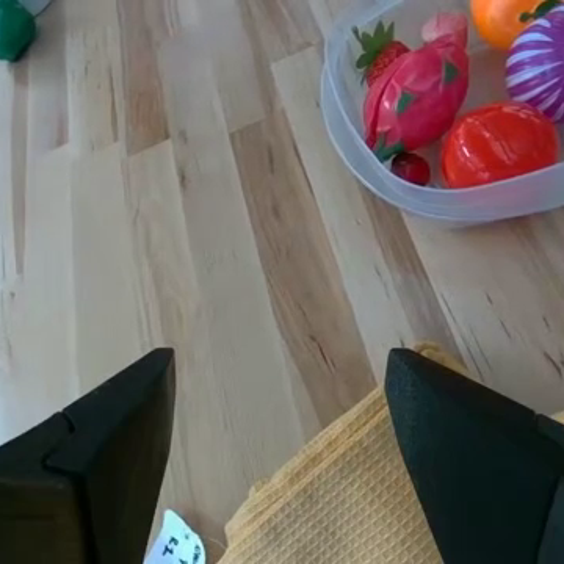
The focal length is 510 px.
Input: If the arm jogs its gripper a bit to the left in the camera image, does that move it away from or toward the produce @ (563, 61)?
Output: Away from.
Input: If this photo were printed as a transparency, would the produce appear on the left or right when viewed face-down?
Output: Left.
Input: Should a person facing the camera turn left to look at the red tomato @ (503, 143)?
Output: Yes.
Input: Is a small leftward camera yaw a good way to centre the red tomato @ (503, 143)?
Output: No.
